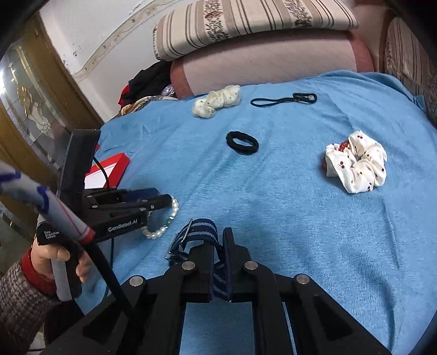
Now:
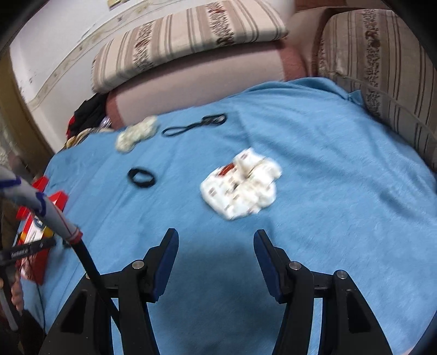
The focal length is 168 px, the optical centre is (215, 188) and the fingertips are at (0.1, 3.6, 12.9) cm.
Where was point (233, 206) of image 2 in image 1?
[354, 181]
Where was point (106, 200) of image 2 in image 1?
[192, 164]
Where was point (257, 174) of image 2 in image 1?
[373, 155]
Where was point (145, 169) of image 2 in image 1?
[246, 134]
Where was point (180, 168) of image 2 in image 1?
[283, 138]
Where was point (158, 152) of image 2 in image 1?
[252, 120]
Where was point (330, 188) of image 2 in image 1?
[415, 180]
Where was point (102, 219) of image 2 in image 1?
[192, 184]
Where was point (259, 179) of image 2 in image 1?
[376, 160]
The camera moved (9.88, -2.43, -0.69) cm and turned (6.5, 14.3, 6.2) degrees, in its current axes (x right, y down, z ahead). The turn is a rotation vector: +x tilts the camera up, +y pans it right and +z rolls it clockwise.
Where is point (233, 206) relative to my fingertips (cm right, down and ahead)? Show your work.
Match in image 1: (354, 181)
Lens distortion: too large to triangulate
Depth by eye: about 18.1 cm
Right of the camera = (x - centre x) * depth / focal length = (233 - 215) * 18.1 / 168 = 1.9 cm
Down from the camera = (y - centre y) * depth / focal length = (206 - 188) * 18.1 / 168 = 1.9 cm
From the fingertips = (right, down, depth) - fingertips = (1.9, 1.9, 18.1) - (0.1, 3.6, 12.9) = (1.8, -1.7, 5.2) cm
If I closed now, would that point be between the fingertips? no
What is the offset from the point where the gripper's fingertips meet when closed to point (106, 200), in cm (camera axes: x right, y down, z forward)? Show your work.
Match in image 1: (192, 164)
Lens distortion: too large to triangulate
Depth by eye: about 27.4 cm
Right of the camera: about -21.2 cm
Down from the camera: about 2.4 cm
From the fingertips = (right, down, depth) - fingertips = (-21.2, 2.4, 27.4) - (0.1, 3.6, 12.9) = (-21.3, -1.2, 14.5) cm
If I closed now, would that point be between the fingertips? no
